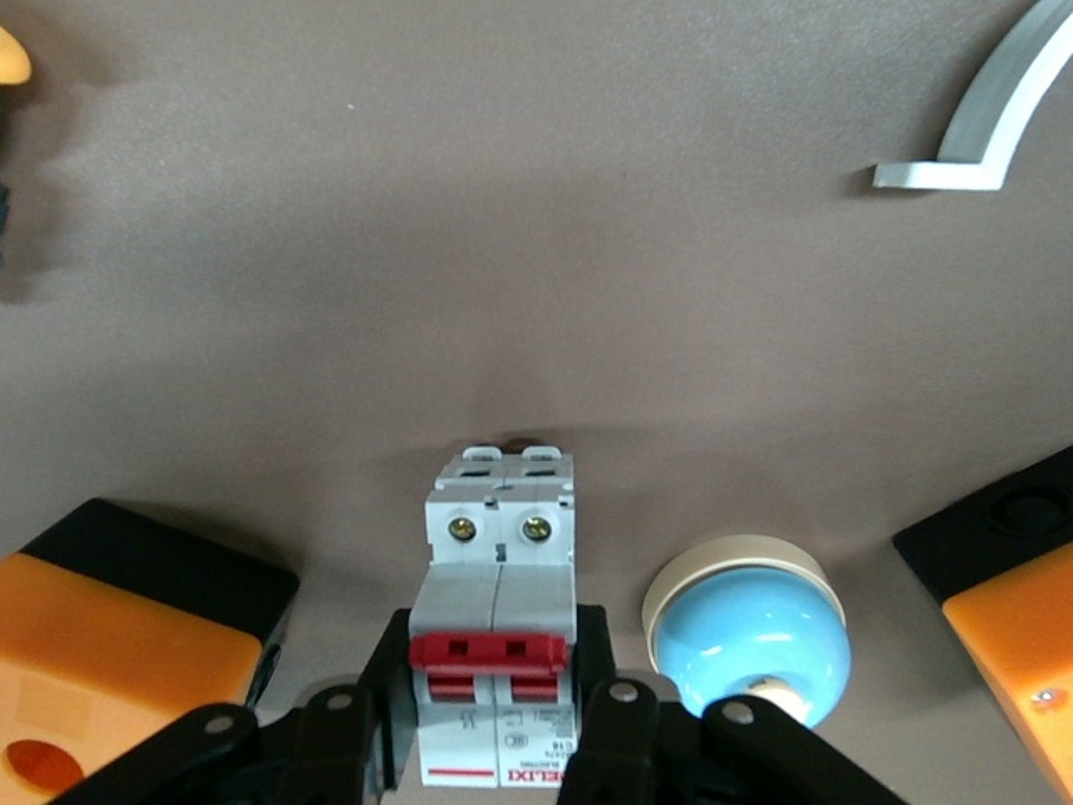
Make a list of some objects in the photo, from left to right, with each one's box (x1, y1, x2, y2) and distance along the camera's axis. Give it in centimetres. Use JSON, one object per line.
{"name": "orange and black block", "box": [0, 500, 298, 805], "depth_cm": 18.1}
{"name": "yellow plastic object", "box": [0, 553, 262, 805], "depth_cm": 16.6}
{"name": "gray curved bracket", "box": [873, 0, 1073, 191], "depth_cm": 14.8}
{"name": "orange and black block", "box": [894, 448, 1073, 803], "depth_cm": 17.8}
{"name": "yellow plastic object", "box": [942, 543, 1073, 803], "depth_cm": 16.0}

